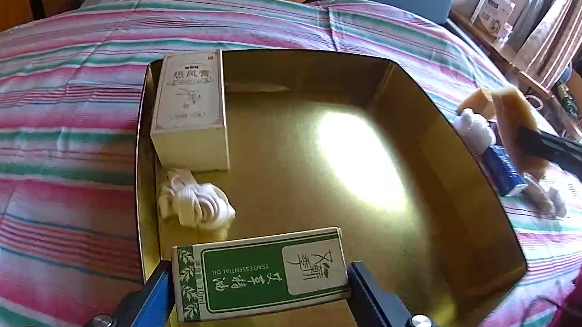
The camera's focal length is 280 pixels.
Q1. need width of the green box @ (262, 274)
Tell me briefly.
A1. 3 cm wide.

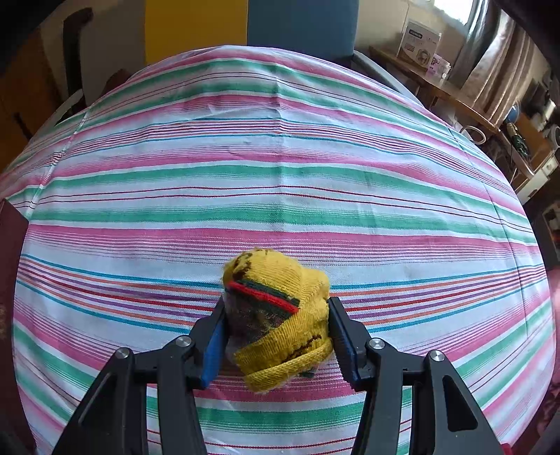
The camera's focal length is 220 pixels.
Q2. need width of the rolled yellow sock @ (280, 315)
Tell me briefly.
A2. 5 cm wide.

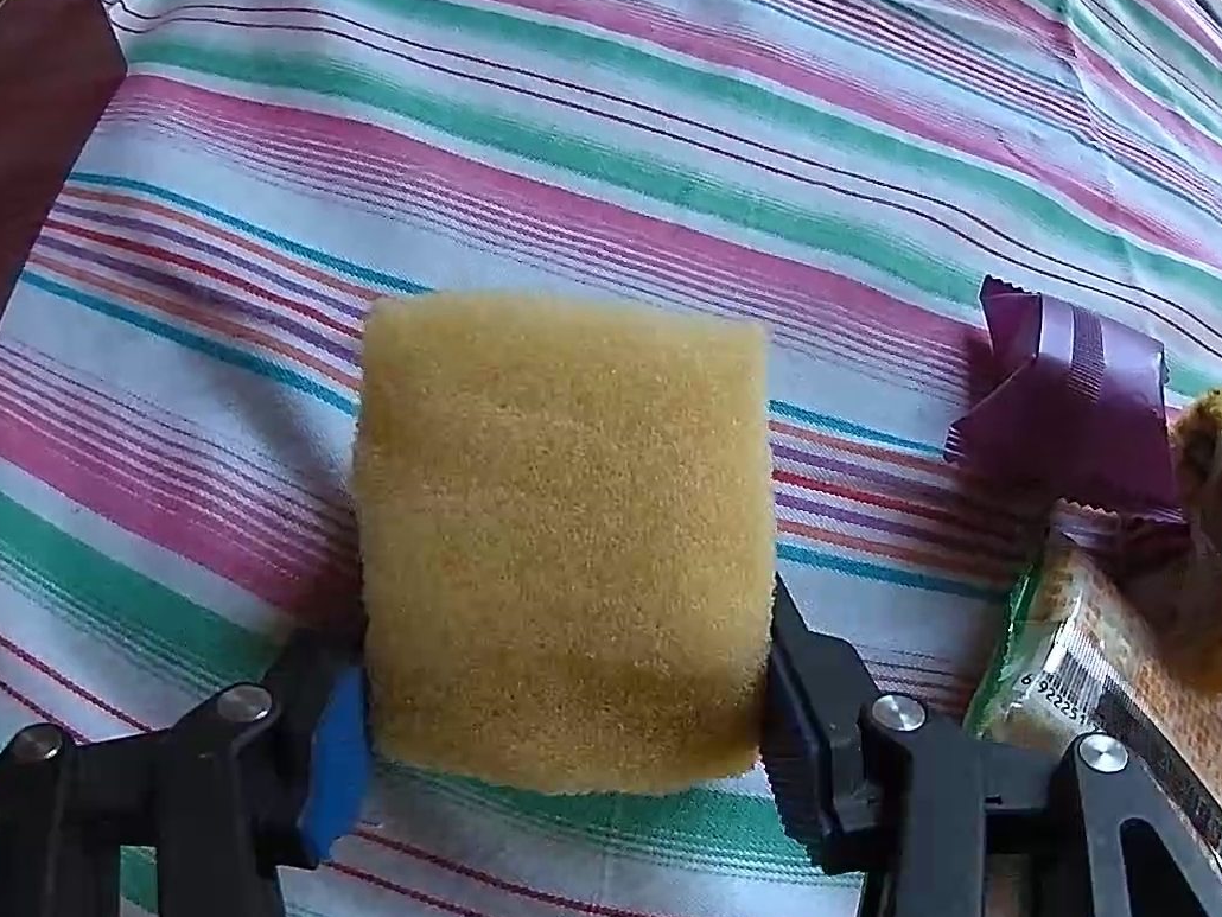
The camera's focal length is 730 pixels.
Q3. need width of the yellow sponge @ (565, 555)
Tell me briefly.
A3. 6 cm wide.

